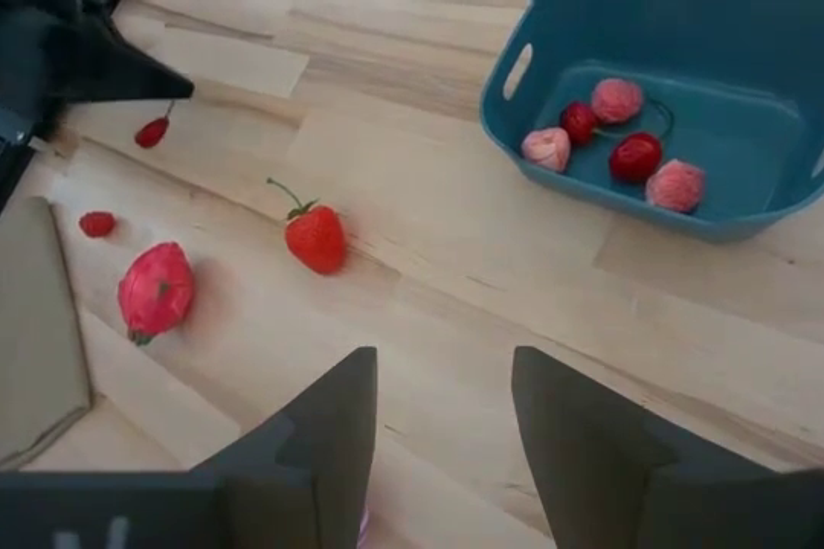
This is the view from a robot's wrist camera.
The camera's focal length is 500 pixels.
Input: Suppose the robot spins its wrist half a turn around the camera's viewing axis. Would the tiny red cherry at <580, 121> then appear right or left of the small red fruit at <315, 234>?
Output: left
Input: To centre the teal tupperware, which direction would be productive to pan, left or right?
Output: right
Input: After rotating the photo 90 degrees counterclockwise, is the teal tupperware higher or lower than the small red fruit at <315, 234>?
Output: higher
